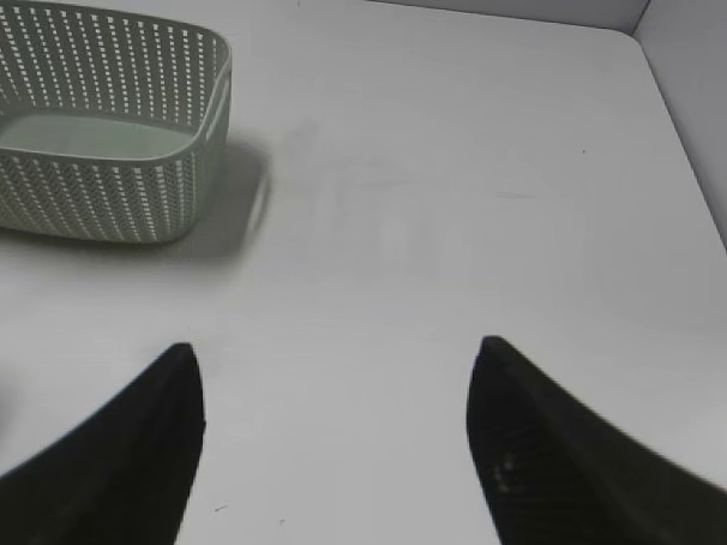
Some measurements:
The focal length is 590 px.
Operator: What's the planar correction from the current tool axis to the basket at (46, 69)? Reply in plain English.
Robot: Approximately 21.6 cm to the left and 2.3 cm up.
Operator: What's the along-axis gap between the gripper tips and the basket at (46, 69)? Reply in plain English.
Robot: The basket at (46, 69) is 38.0 cm ahead.
